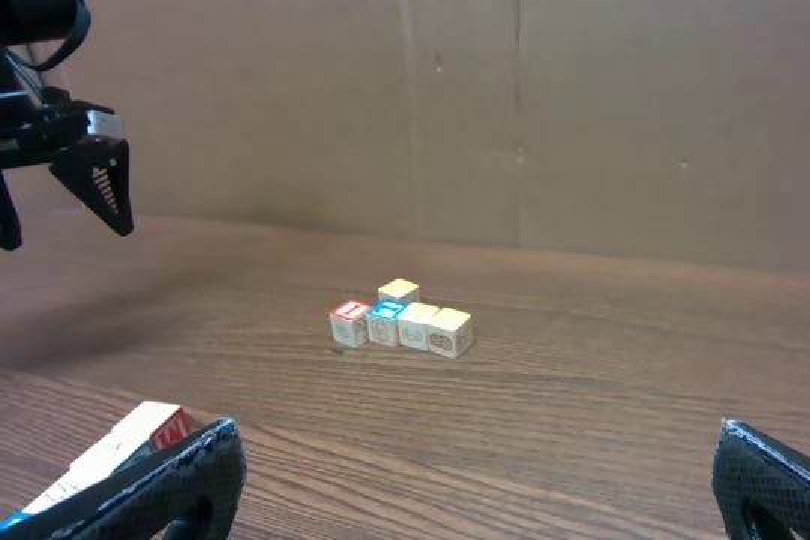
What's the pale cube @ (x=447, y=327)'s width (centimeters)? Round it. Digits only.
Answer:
4
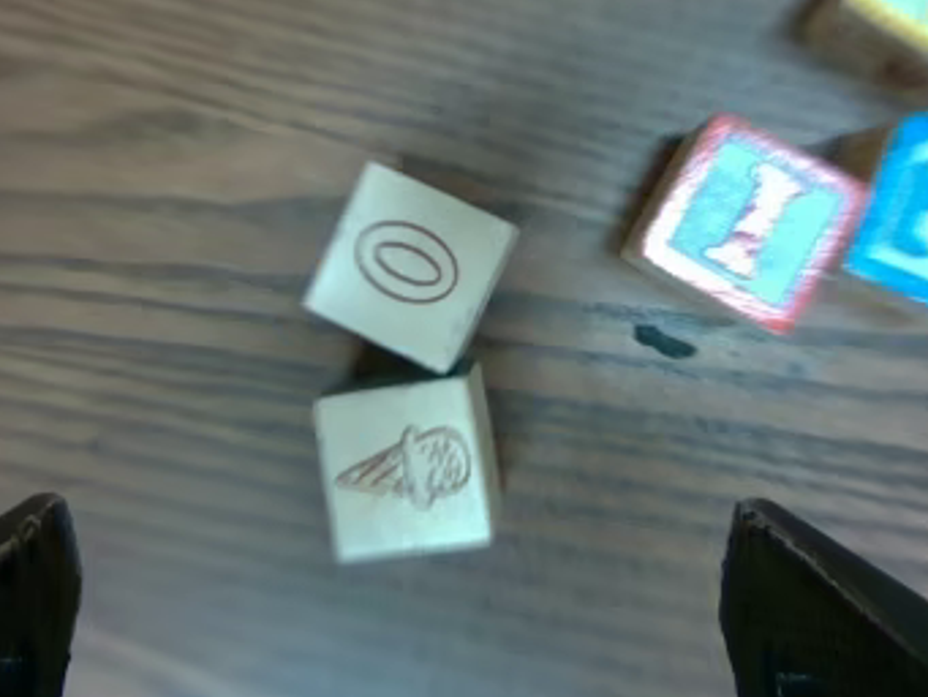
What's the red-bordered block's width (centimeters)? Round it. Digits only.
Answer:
3
